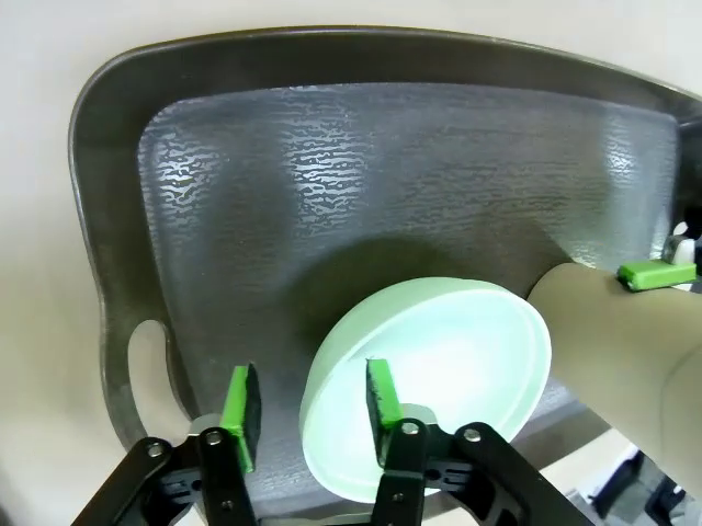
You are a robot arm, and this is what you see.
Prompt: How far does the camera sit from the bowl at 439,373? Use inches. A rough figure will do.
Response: 7 inches

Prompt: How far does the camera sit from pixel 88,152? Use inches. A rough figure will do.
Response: 4 inches

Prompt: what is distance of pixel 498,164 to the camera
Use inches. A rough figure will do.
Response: 7 inches

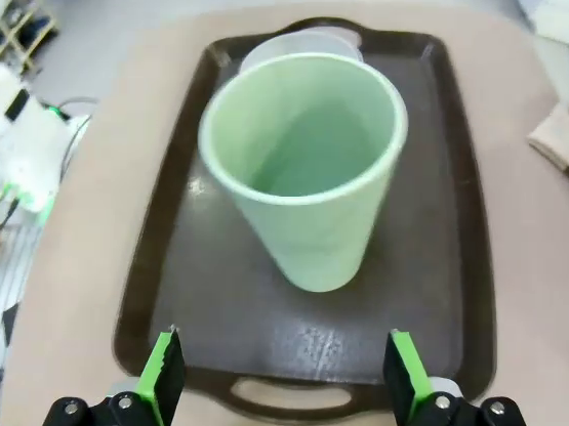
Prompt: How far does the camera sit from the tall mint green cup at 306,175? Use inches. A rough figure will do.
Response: 10 inches

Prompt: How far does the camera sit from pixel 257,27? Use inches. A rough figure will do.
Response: 19 inches

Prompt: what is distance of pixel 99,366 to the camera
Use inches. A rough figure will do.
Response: 11 inches

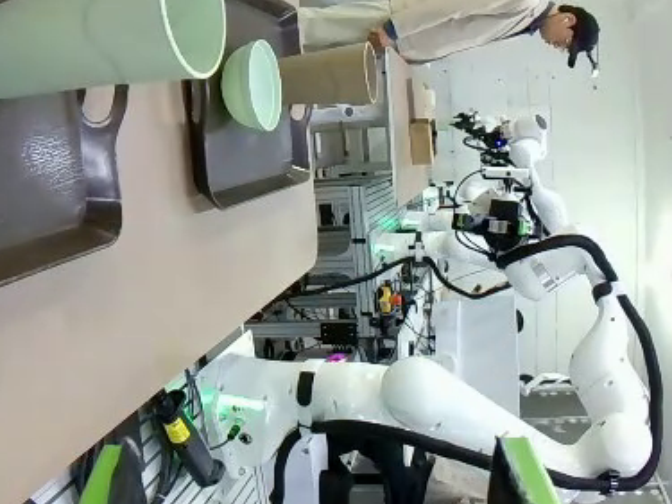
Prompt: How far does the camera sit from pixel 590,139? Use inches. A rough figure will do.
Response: 192 inches

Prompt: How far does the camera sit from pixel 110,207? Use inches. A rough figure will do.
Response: 21 inches

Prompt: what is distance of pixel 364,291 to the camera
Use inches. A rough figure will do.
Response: 100 inches

